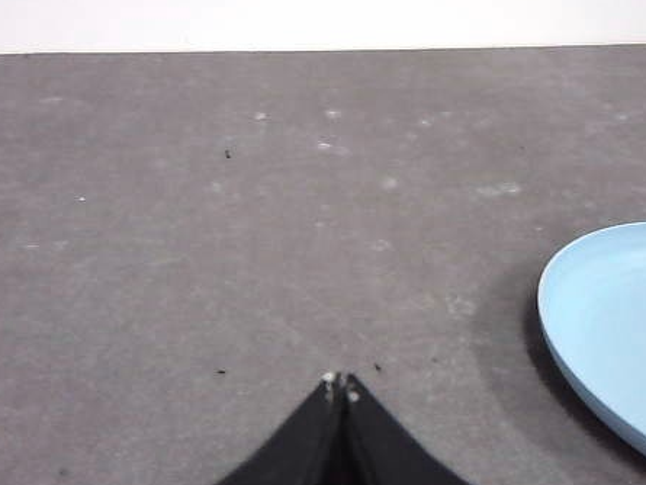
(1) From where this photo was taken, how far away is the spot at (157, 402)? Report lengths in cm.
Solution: 28.6 centimetres
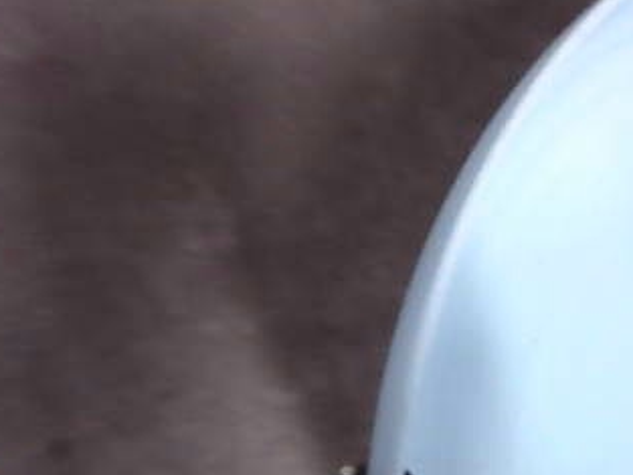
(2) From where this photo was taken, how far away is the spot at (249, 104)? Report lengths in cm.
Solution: 26.7 centimetres
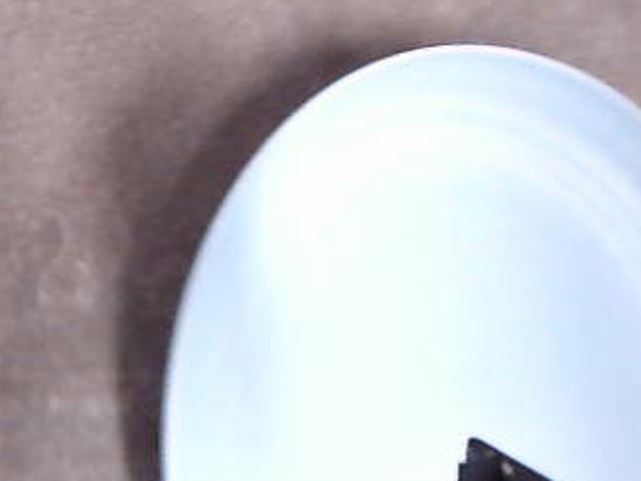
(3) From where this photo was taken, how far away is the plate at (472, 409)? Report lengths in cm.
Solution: 24.3 centimetres
